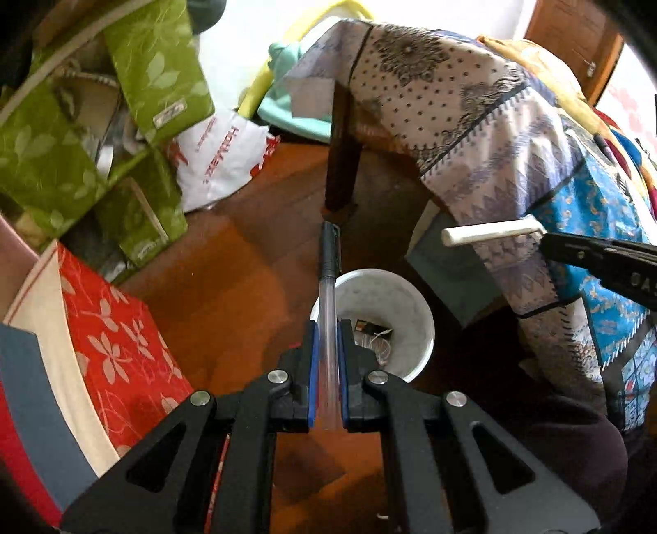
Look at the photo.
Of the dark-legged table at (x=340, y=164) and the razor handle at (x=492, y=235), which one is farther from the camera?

dark-legged table

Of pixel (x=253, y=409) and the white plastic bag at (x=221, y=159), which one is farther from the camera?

white plastic bag at (x=221, y=159)

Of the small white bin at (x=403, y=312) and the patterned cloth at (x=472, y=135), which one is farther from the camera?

small white bin

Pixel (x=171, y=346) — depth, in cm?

47.4

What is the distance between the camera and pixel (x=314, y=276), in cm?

58.1

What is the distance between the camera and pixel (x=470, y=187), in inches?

9.1

